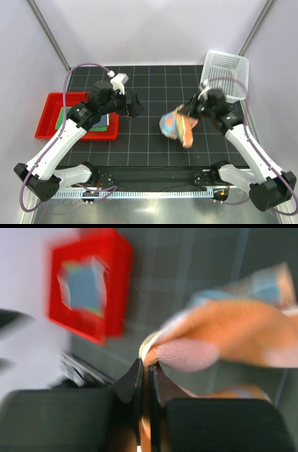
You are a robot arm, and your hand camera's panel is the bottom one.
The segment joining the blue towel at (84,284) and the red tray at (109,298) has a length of 212 millimetres.
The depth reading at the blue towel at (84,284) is 616 millimetres.
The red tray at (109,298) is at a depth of 463 millimetres.
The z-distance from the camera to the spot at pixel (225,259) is 329 millimetres.
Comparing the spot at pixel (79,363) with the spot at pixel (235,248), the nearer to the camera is the spot at pixel (235,248).
